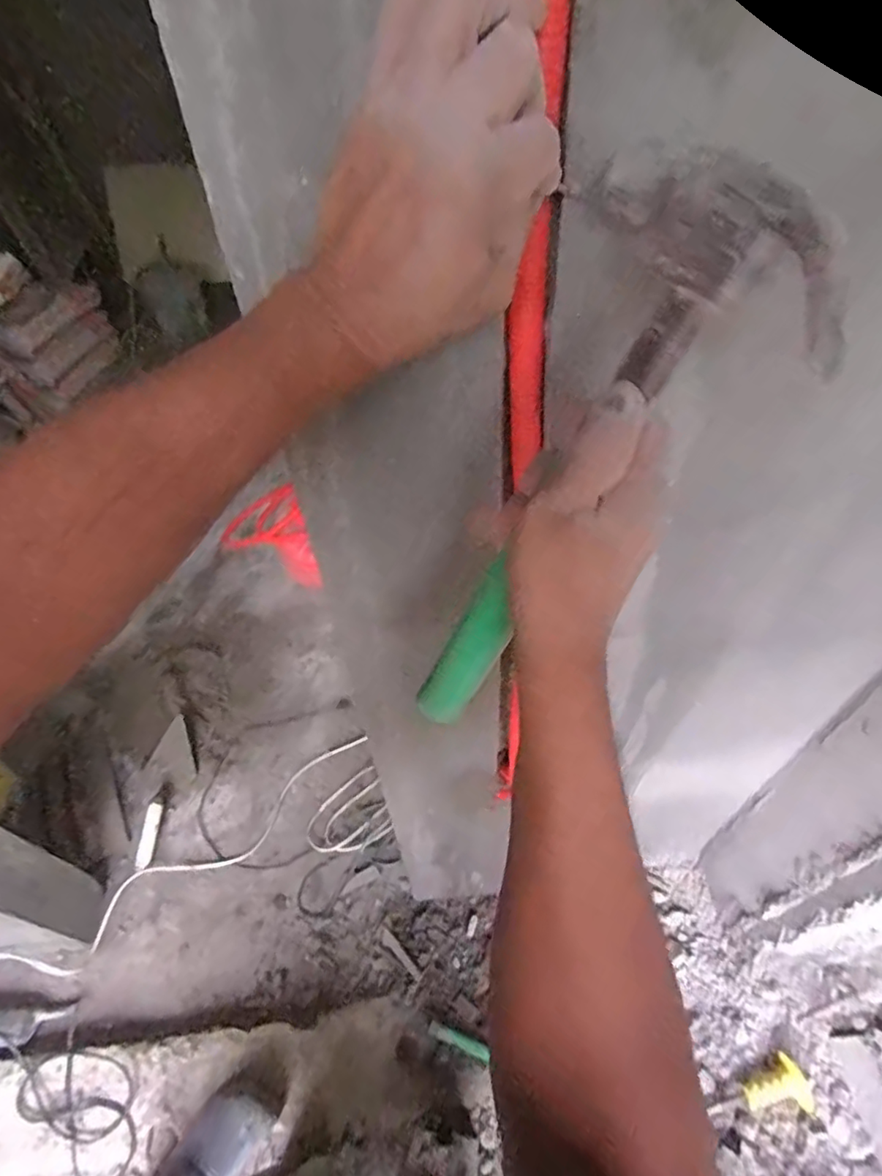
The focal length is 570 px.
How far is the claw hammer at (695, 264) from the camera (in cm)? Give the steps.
Edge pixels: (607, 173), (446, 723)
True size across the view: about 29.3 cm
Size in the image = sqrt((607 - 446)^2 + (723 - 173)^2) = 573 px
Distance = focal length * true size / size in the image = 570 * 29.3 / 573 = 29.1 cm
